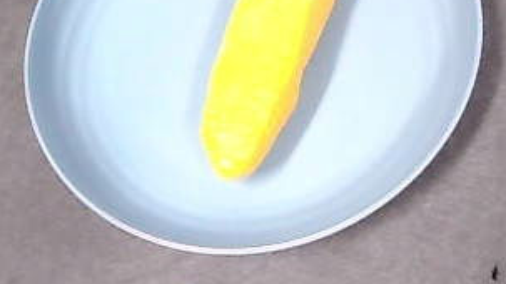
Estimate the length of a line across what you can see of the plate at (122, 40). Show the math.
True span ~ 20.1 cm
Edges: (25, 51), (481, 51)
Span in the image = 481 - 25 = 456 px
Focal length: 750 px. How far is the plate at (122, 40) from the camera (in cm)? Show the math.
Distance from the camera = focal length * true span / span in the image = 750 * 20.1 / 456 = 33.1 cm
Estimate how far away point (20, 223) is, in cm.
34.6
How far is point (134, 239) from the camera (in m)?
0.33
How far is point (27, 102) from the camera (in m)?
0.37
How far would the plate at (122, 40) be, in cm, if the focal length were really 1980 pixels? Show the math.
Distance from the camera = focal length * true span / span in the image = 1980 * 20.1 / 456 = 87.3 cm
